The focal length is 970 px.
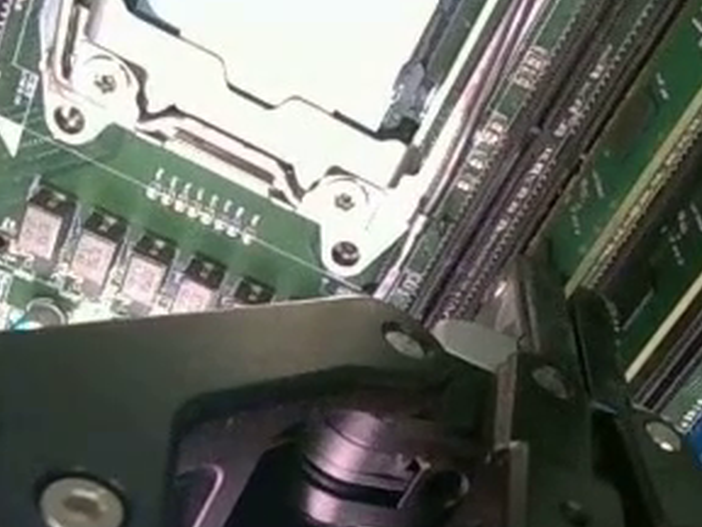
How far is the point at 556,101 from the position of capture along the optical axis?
0.173 meters

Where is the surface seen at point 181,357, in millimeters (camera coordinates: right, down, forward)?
(-16, 9, 97)

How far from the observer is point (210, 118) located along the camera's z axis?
17.9 cm

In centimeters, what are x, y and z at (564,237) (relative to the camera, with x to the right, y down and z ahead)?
(3.9, -0.5, 17.5)

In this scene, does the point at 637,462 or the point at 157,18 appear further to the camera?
the point at 157,18

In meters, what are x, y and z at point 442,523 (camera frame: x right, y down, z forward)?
(0.011, 0.032, 0.116)

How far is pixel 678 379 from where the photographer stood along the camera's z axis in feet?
0.625

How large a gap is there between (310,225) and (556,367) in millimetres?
75

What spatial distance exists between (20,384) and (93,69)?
0.104 metres

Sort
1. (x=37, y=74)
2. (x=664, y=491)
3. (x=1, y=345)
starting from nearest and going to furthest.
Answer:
(x=1, y=345) < (x=664, y=491) < (x=37, y=74)

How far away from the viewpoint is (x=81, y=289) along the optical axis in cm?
20.4

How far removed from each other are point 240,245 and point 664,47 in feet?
0.289

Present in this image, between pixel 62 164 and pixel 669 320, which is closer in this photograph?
pixel 669 320

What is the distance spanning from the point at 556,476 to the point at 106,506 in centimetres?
4.7

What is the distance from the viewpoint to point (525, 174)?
0.180m

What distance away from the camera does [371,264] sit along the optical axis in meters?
0.194

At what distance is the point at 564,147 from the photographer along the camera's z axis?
6.94 inches

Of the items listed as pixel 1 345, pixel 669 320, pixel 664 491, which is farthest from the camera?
pixel 669 320

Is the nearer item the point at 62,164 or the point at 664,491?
the point at 664,491

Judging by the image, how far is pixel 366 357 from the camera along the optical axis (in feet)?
0.362

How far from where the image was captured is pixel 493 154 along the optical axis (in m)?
0.179

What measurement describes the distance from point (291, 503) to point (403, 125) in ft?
0.271

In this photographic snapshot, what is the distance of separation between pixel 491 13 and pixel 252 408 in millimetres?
95
